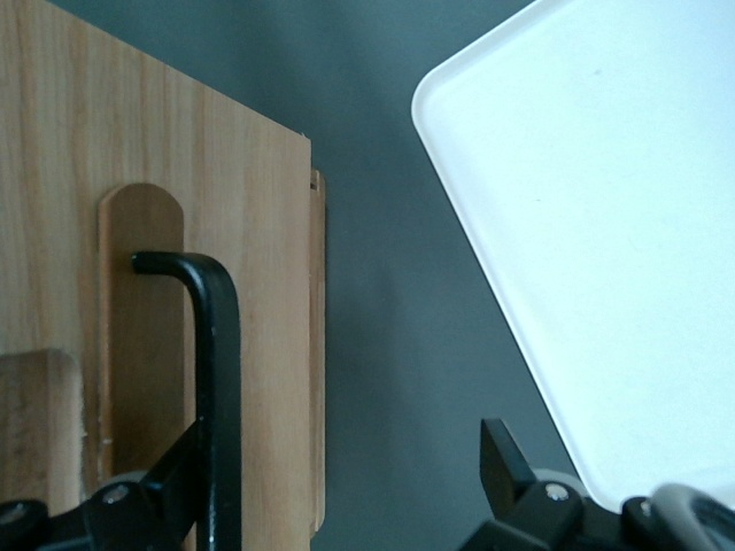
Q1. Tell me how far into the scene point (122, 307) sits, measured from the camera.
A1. about 5.7in

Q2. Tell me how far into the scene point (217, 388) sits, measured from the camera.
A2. about 5.0in

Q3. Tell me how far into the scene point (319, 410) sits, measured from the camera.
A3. about 16.9in

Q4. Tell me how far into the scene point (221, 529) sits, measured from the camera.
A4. about 4.8in

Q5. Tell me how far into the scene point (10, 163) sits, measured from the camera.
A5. about 4.8in

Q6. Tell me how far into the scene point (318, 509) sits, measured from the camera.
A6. about 16.8in

